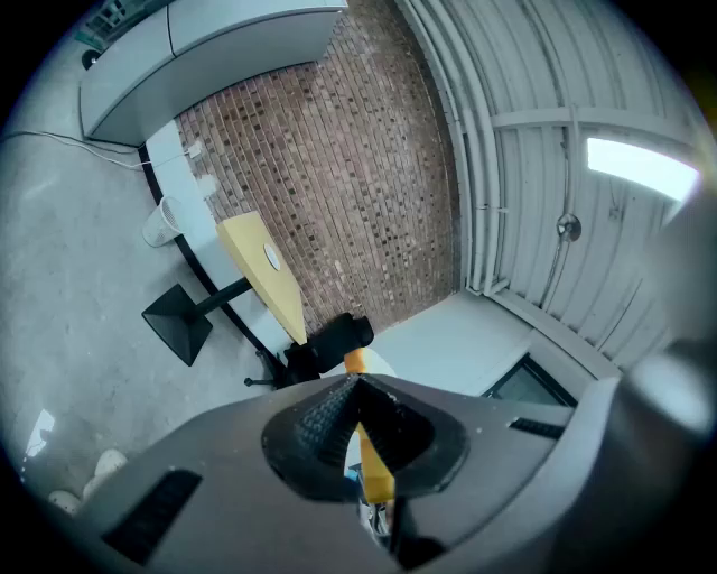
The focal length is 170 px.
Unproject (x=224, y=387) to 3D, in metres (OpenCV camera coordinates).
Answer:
(-0.974, 0.719, 0.928)

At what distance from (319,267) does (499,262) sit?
2.220m

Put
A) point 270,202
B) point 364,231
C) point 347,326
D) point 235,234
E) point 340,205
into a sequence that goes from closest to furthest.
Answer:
1. point 235,234
2. point 270,202
3. point 340,205
4. point 364,231
5. point 347,326

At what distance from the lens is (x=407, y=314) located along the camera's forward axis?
2.104 meters

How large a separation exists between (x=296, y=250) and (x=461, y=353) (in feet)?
6.454

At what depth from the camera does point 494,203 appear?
48.60 inches

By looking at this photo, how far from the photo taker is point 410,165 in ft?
4.334

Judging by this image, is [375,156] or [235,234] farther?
[375,156]

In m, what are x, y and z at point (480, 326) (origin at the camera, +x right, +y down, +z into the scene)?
(1.480, 0.472, 1.786)

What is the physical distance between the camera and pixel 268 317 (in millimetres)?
1468

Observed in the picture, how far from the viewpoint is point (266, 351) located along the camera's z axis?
5.191ft

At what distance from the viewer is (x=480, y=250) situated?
1648mm

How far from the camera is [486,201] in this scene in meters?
1.372

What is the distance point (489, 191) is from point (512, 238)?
0.716 metres

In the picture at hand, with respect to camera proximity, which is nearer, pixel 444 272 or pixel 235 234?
pixel 235 234

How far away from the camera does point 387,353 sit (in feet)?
6.152

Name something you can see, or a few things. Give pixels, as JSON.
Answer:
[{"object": "slice", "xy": [372, 465]}]

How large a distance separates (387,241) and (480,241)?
106.3cm
